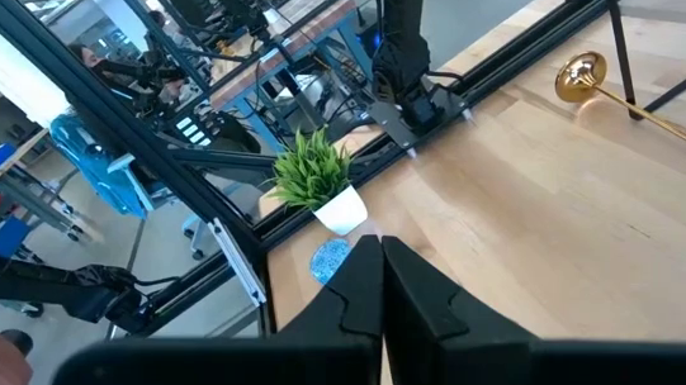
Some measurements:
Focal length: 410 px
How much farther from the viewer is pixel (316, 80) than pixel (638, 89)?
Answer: 107.9 inches
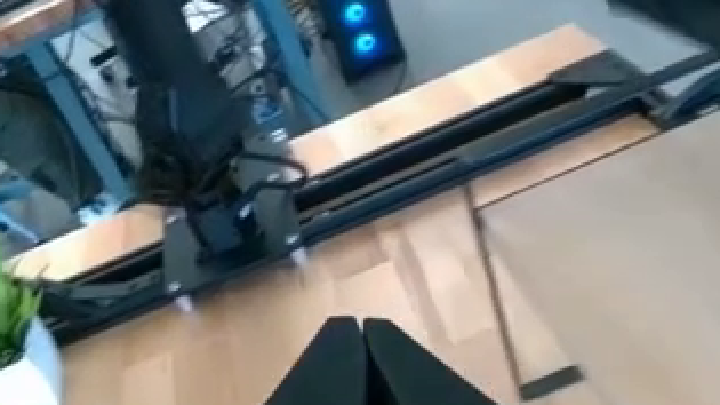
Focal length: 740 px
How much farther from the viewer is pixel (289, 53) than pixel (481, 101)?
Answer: 50.8 inches
